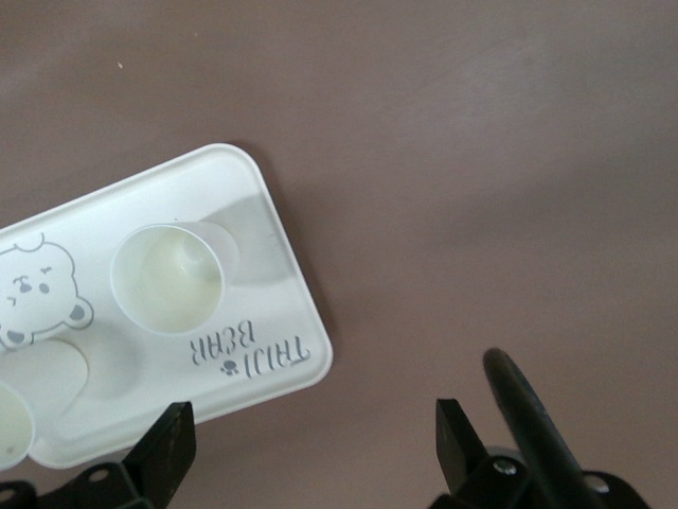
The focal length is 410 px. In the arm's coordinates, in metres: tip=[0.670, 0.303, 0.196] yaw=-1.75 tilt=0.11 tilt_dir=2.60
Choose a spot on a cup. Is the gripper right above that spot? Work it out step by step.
Cup: pixel (173, 270)
Where the gripper would land: (334, 277)
Gap right in the picture ≈ -0.138 m
Gap up in the picture ≈ 0.008 m
Picture right, in the arm's axes = (cos(yaw), sin(yaw)) = (cos(-1.75), sin(-1.75)) = (-0.178, -0.984)
Picture up, in the arm's axes = (-sin(yaw), cos(yaw)) = (0.984, -0.178)
Move = gap right × picture right + gap up × picture up = -0.138 × (-0.178, -0.984) + 0.008 × (0.984, -0.178) = (0.032, 0.134) m
Target = tip + move = (0.670, 0.303) + (0.032, 0.134) = (0.702, 0.437) m
Length of the move = √(0.032² + 0.134²) = 0.138 m
Lined up (within 0.02 m)? 0.138 ≥ 0.02, so no
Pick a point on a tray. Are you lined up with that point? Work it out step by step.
Tray: pixel (265, 349)
Where the gripper would land: (334, 277)
Gap right in the picture ≈ -0.062 m
Gap up in the picture ≈ -0.065 m
Picture right, in the arm's axes = (cos(yaw), sin(yaw)) = (cos(-1.75), sin(-1.75)) = (-0.178, -0.984)
Picture up, in the arm's axes = (-sin(yaw), cos(yaw)) = (0.984, -0.178)
Move = gap right × picture right + gap up × picture up = -0.062 × (-0.178, -0.984) + (-0.065) × (0.984, -0.178) = (-0.053, 0.073) m
Target = tip + move = (0.670, 0.303) + (-0.053, 0.073) = (0.617, 0.376) m
Length of the move = √((-0.053)² + 0.073²) = 0.090 m
Lined up (within 0.02 m)? 0.090 ≥ 0.02, so no
